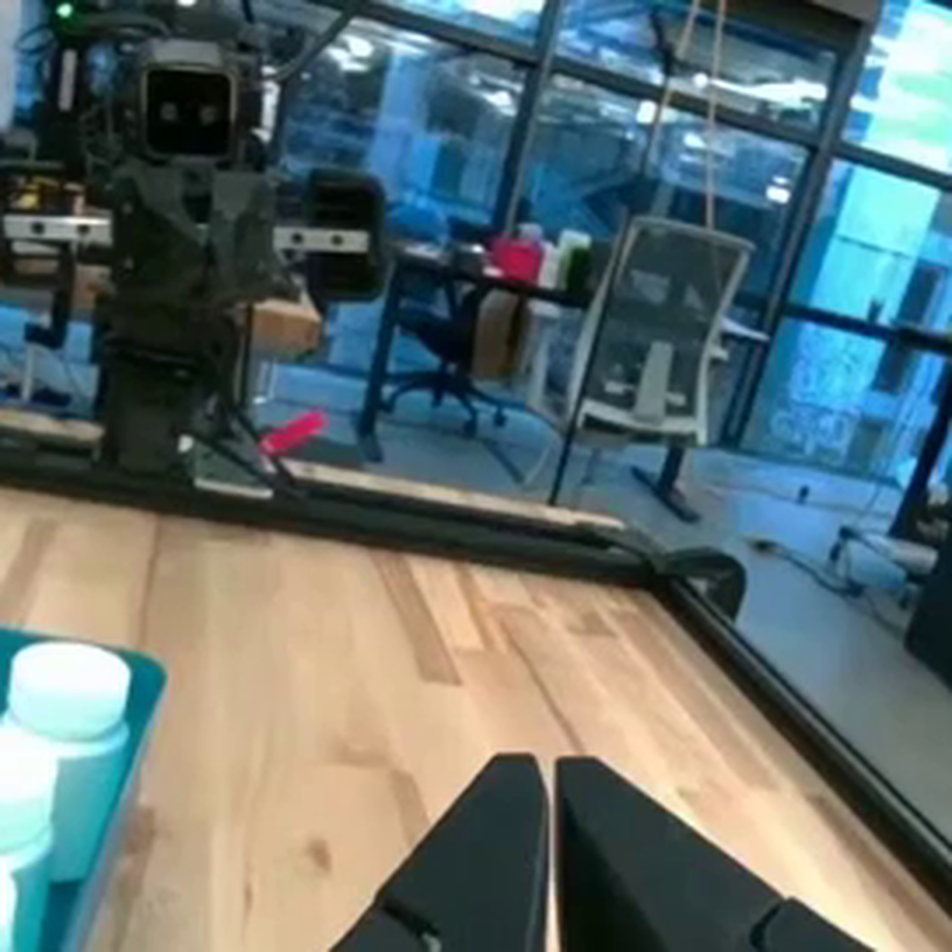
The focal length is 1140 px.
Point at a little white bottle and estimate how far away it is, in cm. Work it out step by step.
Pixel: (68, 677)
Endpoints: (66, 645), (66, 880)
Apparent span = 880 - 645 = 235 px
Actual span ≈ 7.5 cm
Distance = focal length · actual span / apparent span = 1140 · 7.5 / 235 = 36.4 cm
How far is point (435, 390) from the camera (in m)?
4.782
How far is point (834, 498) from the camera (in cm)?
543.5
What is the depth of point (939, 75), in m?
4.829
